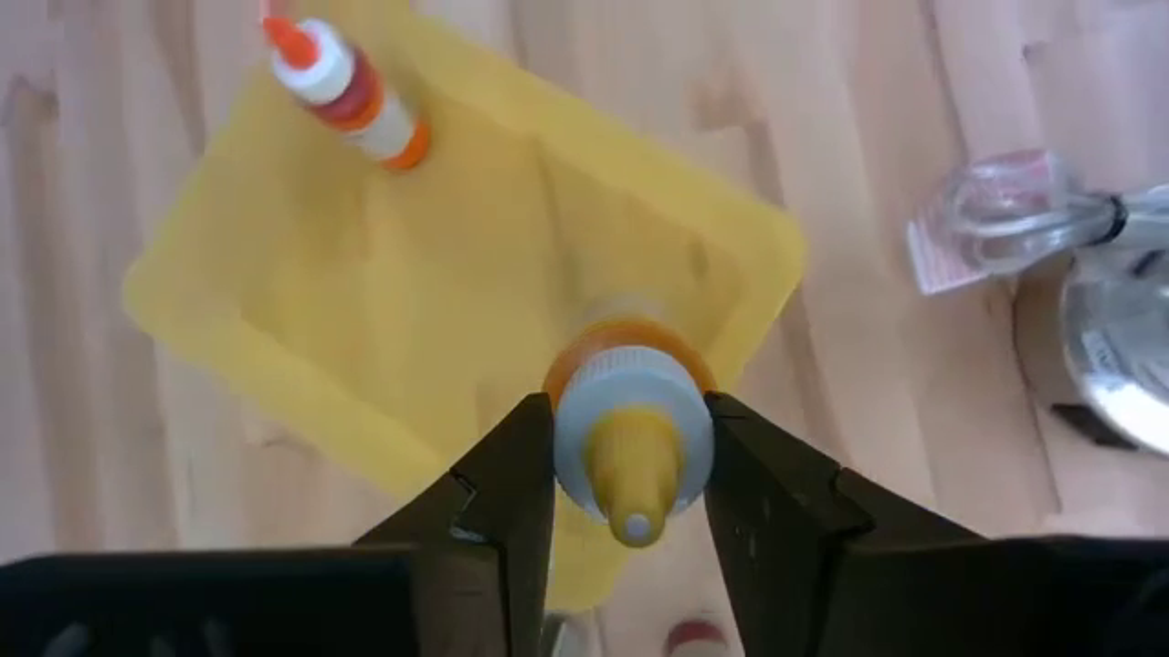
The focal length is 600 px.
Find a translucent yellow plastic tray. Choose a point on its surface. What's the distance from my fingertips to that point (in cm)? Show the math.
Where the fingertips would meet: pixel (638, 426), depth ≈ 10.9 cm
Translucent yellow plastic tray: pixel (375, 292), depth ≈ 32.2 cm
Ahead = object depth − fingertip depth = 32.2 − 10.9 = 21.3 cm
Right of the fingertips ≈ -12.2 cm
Down from the fingertips ≈ -3.6 cm
Distance = √(ahead² + right² + down²) = √(21.3² + (-12.2)² + (-3.6)²) = 24.8 cm
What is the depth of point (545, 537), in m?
0.088
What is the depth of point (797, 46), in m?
0.310
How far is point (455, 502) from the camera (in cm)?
6.7
